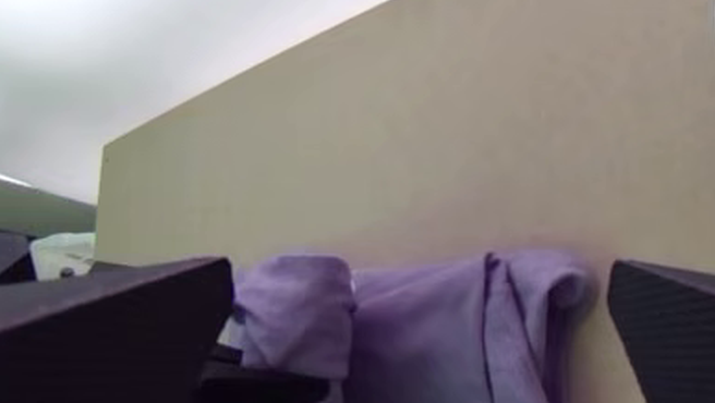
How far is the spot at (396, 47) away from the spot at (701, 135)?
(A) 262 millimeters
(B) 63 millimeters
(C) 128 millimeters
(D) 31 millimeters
(A) 262 millimeters
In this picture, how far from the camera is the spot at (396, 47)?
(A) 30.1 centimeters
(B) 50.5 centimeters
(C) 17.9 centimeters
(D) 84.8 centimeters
(B) 50.5 centimeters
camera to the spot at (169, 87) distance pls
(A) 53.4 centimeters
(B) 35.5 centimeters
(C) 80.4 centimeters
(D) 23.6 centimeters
(C) 80.4 centimeters
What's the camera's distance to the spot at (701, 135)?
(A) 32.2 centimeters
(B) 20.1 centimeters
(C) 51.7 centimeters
(A) 32.2 centimeters
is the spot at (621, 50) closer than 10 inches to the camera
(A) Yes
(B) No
(B) No
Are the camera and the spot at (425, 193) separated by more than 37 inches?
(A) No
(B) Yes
(A) No
